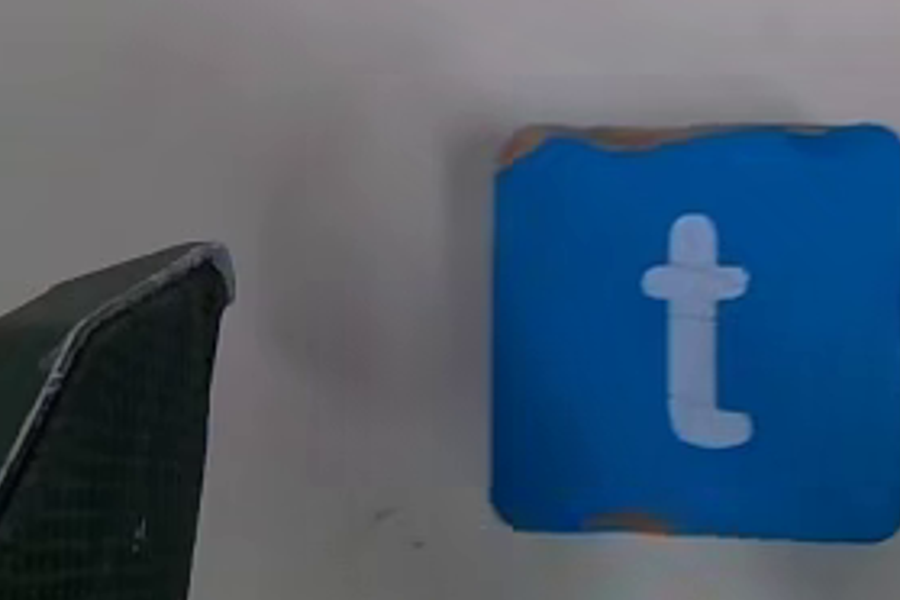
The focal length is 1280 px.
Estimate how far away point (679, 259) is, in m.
0.096
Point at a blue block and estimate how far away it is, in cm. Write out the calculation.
Pixel: (695, 285)
Opposite edges: (700, 133), (700, 533)
Apparent size = 533 - 133 = 400 px
Real size ≈ 3.0 cm
Distance from the camera = focal length × real size / apparent size = 1280 × 3.0 / 400 = 9.6 cm
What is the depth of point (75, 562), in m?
0.070
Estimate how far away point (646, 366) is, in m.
0.096
